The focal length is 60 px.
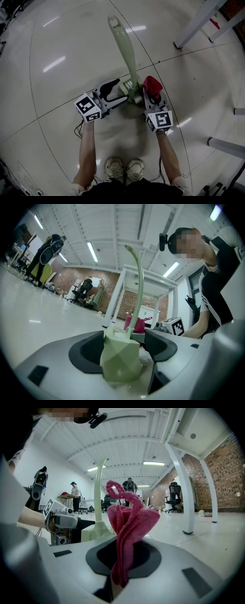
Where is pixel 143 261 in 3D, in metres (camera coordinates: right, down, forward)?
(0.980, -2.051, 2.500)

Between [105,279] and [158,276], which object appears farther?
[105,279]

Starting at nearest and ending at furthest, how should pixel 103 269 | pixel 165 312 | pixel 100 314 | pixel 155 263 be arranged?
pixel 100 314, pixel 155 263, pixel 165 312, pixel 103 269

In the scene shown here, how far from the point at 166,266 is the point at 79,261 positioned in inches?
232.19

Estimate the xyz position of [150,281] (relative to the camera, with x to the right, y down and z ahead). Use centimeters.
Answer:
(33.1, -27.2, 70.5)

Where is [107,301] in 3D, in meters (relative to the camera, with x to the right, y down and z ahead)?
(-0.862, -0.032, 2.809)

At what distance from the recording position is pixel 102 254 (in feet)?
8.463

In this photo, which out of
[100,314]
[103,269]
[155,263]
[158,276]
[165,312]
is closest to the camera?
[158,276]

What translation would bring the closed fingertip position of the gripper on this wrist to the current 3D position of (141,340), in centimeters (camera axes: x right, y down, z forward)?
(4.3, 6.8, 5.0)

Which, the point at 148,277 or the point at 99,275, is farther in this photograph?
the point at 99,275

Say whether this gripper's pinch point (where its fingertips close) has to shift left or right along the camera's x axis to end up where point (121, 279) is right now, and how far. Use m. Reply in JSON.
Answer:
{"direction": "left", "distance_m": 0.048}

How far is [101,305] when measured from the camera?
2.734m

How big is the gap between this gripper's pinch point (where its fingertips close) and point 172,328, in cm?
15.0

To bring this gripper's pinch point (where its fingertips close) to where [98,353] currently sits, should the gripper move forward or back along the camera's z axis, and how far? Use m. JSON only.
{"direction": "back", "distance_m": 0.053}

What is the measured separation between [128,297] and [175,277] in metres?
2.938

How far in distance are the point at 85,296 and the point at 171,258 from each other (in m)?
4.086

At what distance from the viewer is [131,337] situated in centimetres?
16.9

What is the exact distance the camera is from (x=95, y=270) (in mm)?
3287

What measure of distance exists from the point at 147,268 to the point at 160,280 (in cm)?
279.4

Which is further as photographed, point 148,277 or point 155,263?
point 155,263

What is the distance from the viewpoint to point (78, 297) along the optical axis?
1961 millimetres

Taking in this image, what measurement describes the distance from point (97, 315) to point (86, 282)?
1.619 m

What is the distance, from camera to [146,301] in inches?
115.31

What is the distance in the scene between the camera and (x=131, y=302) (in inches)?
113.43

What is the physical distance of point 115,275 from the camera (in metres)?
3.255

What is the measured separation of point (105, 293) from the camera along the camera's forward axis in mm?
2906

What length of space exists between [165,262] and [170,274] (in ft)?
3.014
